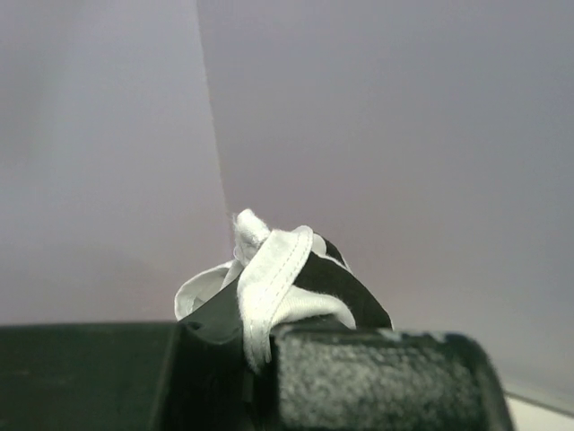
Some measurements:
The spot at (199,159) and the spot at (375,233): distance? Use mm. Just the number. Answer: 291
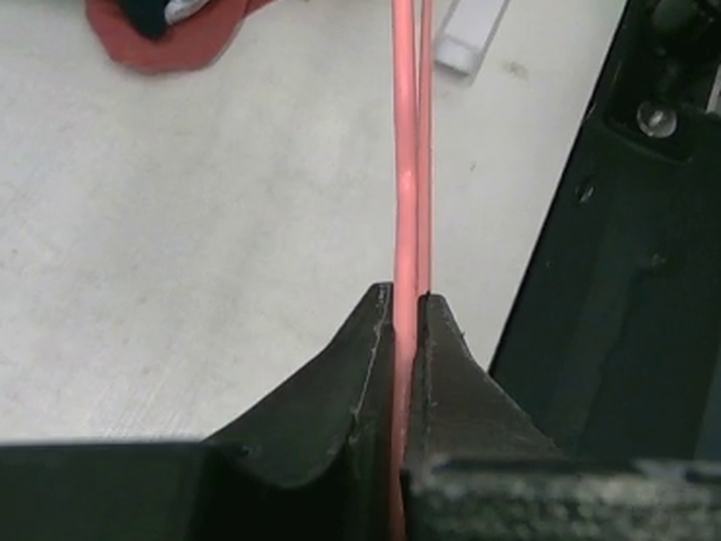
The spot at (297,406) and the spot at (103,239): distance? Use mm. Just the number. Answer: 382
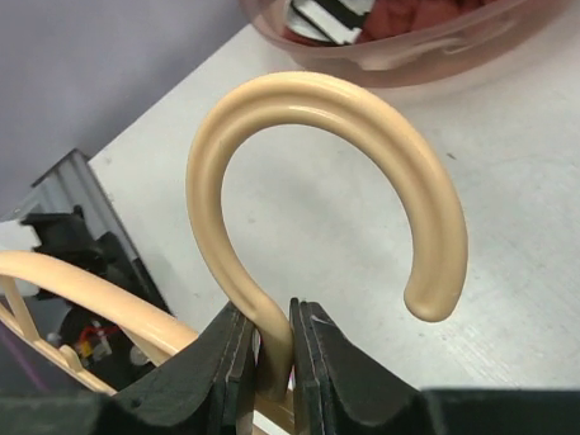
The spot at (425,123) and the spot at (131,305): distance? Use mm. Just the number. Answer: 468
